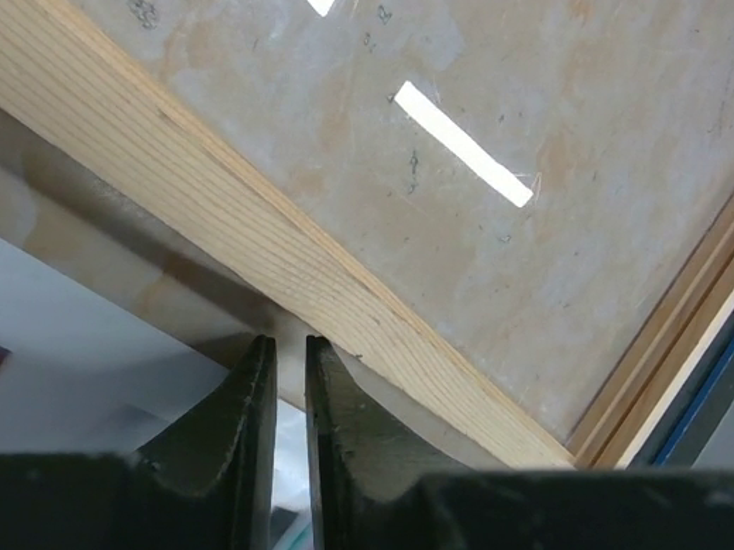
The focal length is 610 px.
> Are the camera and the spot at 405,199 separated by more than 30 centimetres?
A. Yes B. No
B
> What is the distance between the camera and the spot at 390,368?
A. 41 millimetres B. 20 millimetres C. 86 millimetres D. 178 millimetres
D
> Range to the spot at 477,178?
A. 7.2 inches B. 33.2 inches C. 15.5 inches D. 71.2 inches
A
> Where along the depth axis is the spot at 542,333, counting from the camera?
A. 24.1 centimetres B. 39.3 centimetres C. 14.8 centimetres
A
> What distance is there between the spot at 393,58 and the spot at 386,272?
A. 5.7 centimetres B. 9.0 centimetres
A
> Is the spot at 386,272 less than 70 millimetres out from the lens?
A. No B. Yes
A
